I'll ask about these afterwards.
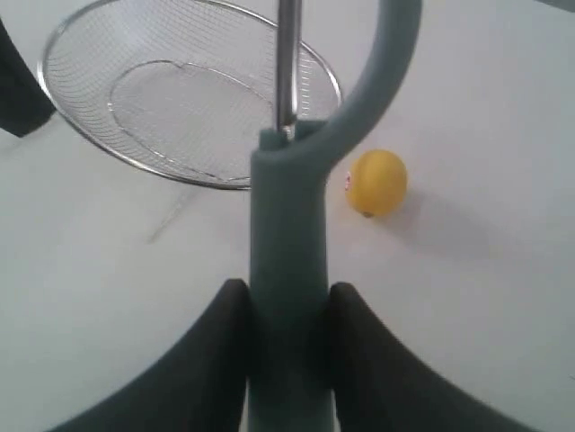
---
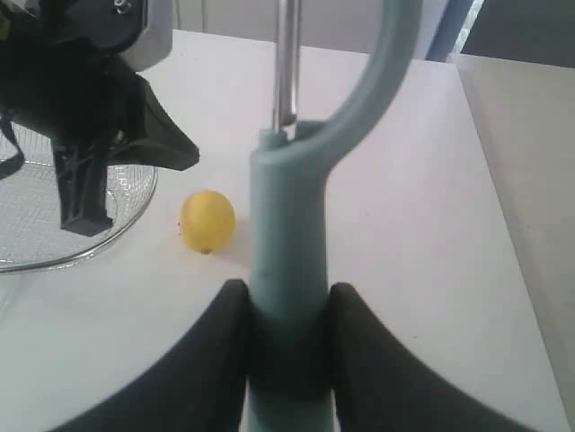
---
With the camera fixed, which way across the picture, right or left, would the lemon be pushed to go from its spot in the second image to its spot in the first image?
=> Right
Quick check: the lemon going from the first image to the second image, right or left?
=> Left
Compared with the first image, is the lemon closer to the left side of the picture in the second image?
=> Yes
